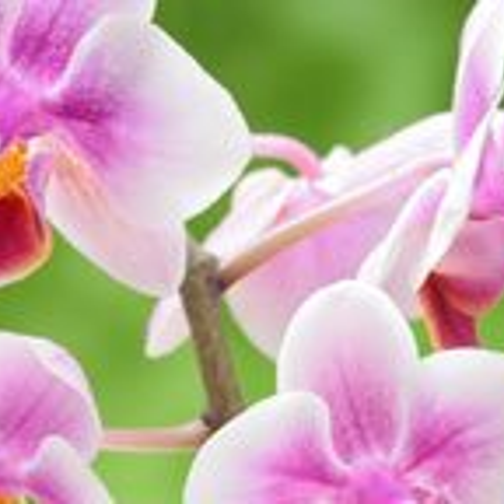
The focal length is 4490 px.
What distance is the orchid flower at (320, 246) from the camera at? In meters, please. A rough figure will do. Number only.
0.71
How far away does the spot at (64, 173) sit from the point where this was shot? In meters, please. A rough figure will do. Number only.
0.66
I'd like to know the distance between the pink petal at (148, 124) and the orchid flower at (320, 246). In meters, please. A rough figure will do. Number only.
0.07
